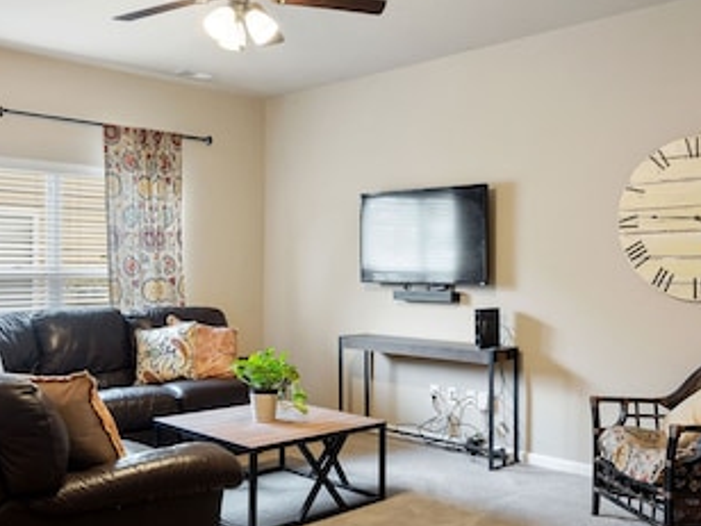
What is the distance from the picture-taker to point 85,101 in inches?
220

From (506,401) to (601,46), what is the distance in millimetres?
2256

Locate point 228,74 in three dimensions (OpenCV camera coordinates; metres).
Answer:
(-0.92, -1.42, 5.84)

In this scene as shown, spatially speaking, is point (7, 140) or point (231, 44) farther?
point (7, 140)

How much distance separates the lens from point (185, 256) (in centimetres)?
617

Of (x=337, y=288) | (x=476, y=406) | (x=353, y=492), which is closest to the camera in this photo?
(x=353, y=492)

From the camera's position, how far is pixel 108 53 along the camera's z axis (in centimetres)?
530

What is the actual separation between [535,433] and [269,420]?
183 centimetres

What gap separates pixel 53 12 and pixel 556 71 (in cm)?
297

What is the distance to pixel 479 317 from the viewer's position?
479 cm

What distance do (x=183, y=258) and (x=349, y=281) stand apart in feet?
4.39

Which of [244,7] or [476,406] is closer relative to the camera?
[244,7]

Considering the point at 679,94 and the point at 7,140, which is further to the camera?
the point at 7,140

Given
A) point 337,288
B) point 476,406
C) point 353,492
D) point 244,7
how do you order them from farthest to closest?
point 337,288
point 476,406
point 353,492
point 244,7

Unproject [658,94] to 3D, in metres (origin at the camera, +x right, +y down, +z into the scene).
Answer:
(1.71, -0.93, 4.27)

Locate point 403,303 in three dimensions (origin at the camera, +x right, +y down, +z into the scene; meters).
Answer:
(0.39, 0.30, 5.58)

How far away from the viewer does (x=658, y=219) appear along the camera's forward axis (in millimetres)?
4205

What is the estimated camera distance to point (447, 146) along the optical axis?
5304mm

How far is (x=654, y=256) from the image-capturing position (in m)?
4.22

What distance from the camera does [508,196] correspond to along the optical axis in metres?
4.95

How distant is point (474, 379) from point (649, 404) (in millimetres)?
1349

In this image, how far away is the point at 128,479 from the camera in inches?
104

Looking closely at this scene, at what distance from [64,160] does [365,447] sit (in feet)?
9.61
